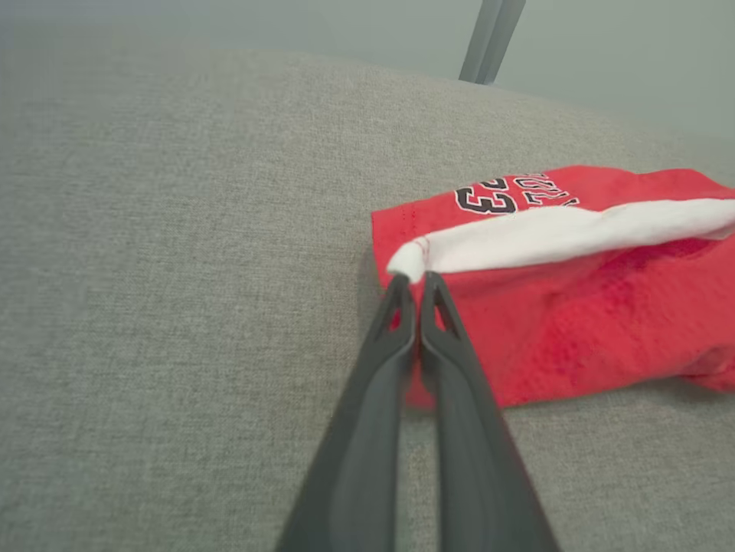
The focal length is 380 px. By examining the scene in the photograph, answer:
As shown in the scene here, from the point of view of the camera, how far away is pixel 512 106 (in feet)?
1.02

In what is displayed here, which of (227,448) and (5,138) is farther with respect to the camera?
(5,138)

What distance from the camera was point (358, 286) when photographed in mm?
168

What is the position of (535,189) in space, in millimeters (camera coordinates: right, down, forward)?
(85, -44, 181)

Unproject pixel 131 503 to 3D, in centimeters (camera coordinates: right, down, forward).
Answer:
(-7.0, 6.7, 11.7)

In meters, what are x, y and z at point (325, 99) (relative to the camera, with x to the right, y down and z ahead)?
(-0.029, -0.122, 0.259)

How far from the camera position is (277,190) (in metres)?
0.20

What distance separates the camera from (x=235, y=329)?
150 millimetres

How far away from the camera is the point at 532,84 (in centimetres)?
63.4

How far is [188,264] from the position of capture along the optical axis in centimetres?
16.3

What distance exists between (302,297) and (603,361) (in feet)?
0.40

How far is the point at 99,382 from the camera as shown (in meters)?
0.13

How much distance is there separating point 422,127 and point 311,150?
8.4 centimetres

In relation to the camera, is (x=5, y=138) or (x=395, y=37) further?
(x=395, y=37)

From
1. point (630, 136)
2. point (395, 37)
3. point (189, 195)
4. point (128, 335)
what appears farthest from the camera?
point (395, 37)

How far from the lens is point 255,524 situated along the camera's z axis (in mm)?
118

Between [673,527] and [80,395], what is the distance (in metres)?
0.22

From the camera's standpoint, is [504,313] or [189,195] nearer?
[504,313]

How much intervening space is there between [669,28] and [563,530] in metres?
0.79

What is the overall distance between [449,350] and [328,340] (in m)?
0.08

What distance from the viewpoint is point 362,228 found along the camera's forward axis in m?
0.19

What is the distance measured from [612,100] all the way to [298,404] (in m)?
0.80

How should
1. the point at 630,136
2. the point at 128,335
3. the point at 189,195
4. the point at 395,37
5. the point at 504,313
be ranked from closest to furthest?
the point at 504,313 → the point at 128,335 → the point at 189,195 → the point at 630,136 → the point at 395,37
